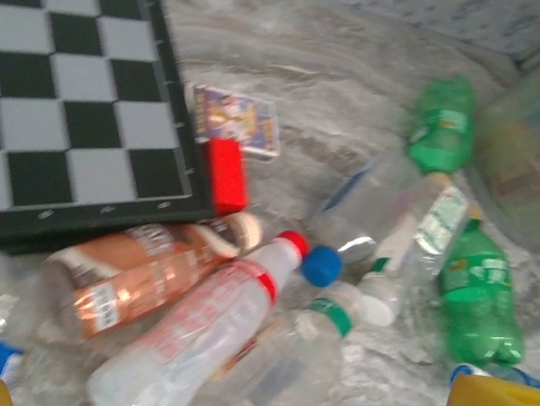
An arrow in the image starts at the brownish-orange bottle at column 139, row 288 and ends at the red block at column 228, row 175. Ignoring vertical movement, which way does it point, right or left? Right.
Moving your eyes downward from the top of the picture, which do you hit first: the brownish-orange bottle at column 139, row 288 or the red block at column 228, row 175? The red block.
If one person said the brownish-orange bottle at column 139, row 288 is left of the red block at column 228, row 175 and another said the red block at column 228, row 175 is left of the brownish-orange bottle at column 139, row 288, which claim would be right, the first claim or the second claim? The first claim.
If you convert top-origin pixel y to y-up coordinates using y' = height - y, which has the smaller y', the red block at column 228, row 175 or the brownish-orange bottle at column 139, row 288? The brownish-orange bottle.
